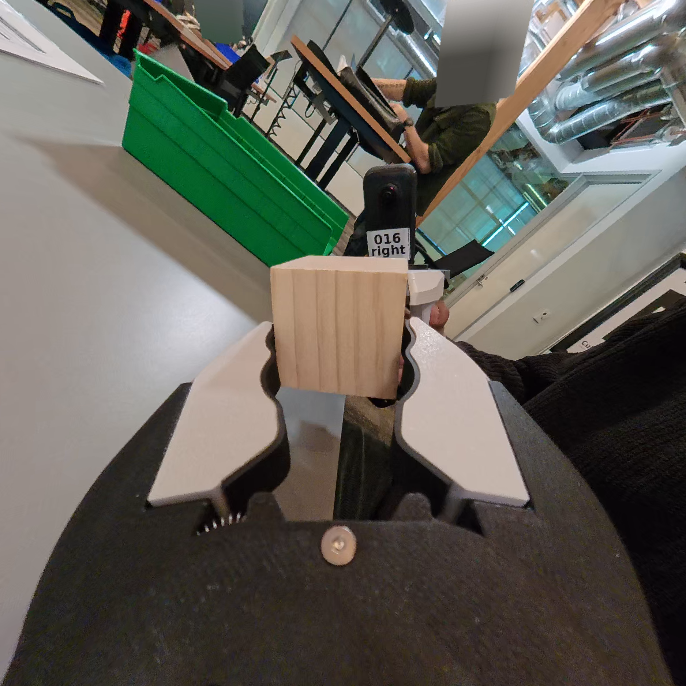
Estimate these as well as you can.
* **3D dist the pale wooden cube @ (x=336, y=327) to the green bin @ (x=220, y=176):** 36.0cm
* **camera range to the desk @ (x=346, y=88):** 145.7cm
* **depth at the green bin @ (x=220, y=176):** 36.8cm
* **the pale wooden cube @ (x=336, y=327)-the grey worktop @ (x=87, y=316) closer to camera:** The pale wooden cube
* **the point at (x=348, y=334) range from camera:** 11.0cm
